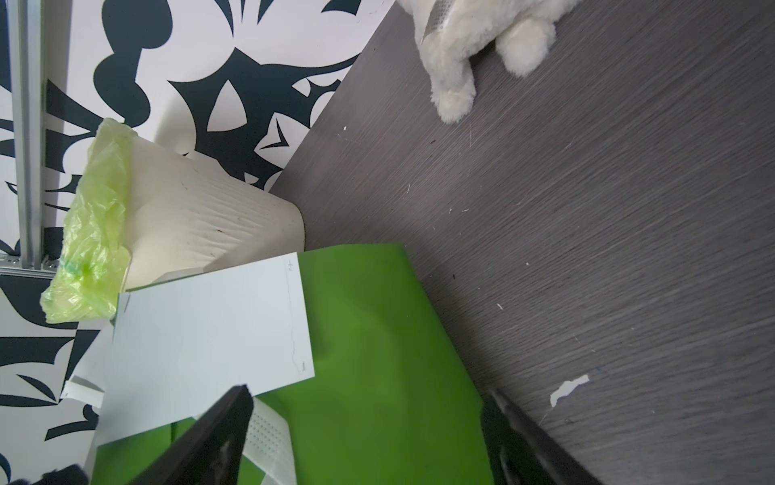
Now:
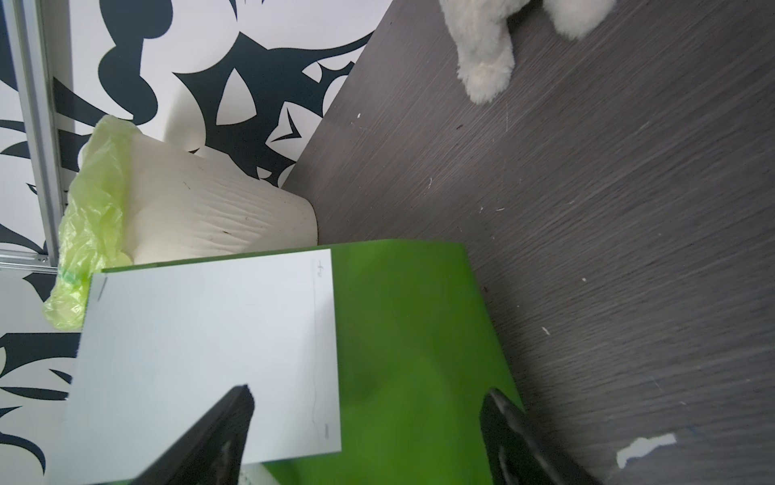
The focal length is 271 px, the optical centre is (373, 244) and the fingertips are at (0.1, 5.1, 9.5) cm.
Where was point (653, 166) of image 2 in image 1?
[574, 176]
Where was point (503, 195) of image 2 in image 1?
[467, 198]
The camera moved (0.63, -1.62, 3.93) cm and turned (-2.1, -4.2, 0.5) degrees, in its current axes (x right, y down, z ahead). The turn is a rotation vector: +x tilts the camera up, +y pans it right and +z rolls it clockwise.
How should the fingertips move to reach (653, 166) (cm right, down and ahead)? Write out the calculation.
In image 1: (574, 176)
Lens distortion: small
With the camera's turn undone = (574, 176) rotated by (2.1, 4.2, -0.5) degrees = (608, 159)
Parallax in x = 608 − 653 = -45 px
Pixels from centre = 608 − 373 = 235 px
Depth = (focal length × move right − pixels from centre × move ahead) ÷ parallax = (271 × 0.63 − 235 × 3.93) ÷ (-45) = (170.73 − 923.55) ÷ (-45) = -752.82 ÷ (-45) = 16.7 cm
Right of the camera ≈ 17.3 cm
Down from the camera ≈ -4.5 cm
From the fingertips = (right, down, depth) − fingertips = (17.3, -4.5, 16.7) − (0.1, 5.1, 9.5) = (17.2, -9.6, 7.2) cm
Would the fingertips close on that exact spot? no
